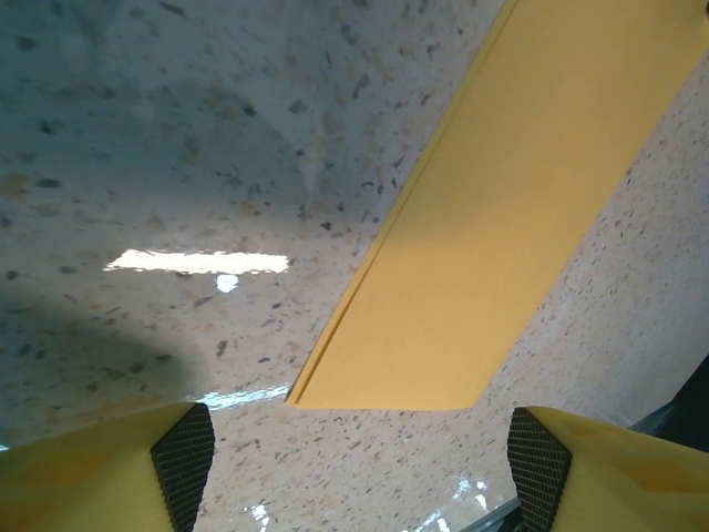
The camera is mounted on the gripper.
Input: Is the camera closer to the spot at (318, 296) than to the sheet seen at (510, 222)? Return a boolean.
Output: True
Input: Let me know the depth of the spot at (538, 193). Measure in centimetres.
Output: About 13.5 centimetres.
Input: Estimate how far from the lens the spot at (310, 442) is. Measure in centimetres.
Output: About 13.5 centimetres.
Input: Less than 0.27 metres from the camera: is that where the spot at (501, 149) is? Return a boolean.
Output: True
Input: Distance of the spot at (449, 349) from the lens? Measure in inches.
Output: About 6.1 inches.
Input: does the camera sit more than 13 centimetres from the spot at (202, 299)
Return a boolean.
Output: False
